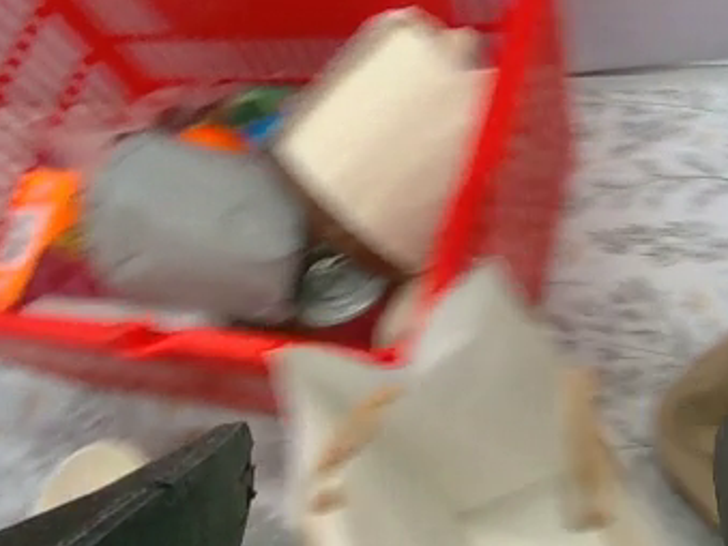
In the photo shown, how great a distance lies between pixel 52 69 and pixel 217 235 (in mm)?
270

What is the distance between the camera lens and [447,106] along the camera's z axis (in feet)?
1.457

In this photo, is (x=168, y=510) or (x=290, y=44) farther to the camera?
(x=290, y=44)

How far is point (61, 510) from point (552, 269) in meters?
0.527

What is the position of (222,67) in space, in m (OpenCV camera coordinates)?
(-0.112, -0.165, 0.721)

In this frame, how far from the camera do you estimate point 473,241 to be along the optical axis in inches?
14.55

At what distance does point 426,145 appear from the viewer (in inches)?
17.63

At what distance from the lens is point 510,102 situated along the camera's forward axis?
384 mm

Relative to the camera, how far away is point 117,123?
0.743 metres

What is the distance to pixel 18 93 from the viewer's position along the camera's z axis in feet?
2.241

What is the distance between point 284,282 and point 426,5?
0.691ft

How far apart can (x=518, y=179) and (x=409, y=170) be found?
0.194ft

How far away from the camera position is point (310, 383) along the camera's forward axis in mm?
305

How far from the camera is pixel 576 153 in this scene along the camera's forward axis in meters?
0.640

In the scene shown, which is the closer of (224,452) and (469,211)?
(224,452)

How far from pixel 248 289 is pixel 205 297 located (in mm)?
28

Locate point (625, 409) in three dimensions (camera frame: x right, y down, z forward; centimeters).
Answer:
(17.1, 8.9, 53.3)

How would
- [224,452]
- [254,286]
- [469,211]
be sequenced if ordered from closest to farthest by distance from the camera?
1. [224,452]
2. [469,211]
3. [254,286]

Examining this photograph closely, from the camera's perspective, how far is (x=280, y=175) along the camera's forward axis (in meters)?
0.496

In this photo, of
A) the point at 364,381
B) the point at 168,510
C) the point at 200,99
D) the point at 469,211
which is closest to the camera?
the point at 168,510

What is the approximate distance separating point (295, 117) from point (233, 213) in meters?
0.078

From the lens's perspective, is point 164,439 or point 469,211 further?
point 164,439

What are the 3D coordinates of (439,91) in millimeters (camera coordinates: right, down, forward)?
(40, -94, 446)
